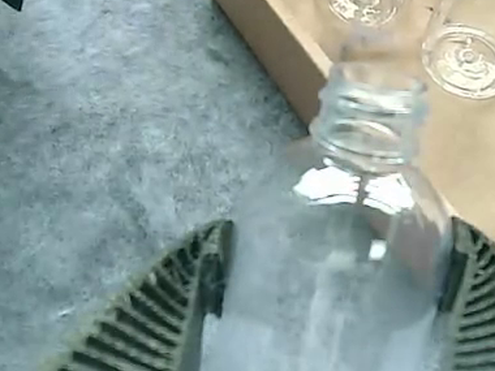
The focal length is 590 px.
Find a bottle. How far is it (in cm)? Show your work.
Pixel: (343, 237)
Edges: (236, 236), (442, 276)
Size in pixels = √((442 − 236)² + (276 − 236)²) = 210 px
True size ≈ 4.0 cm
Distance = focal length × true size ÷ size in pixels = 590 × 4.0 ÷ 210 = 11.2 cm
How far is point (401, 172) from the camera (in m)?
0.109
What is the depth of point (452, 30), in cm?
24.9
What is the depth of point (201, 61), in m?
0.229
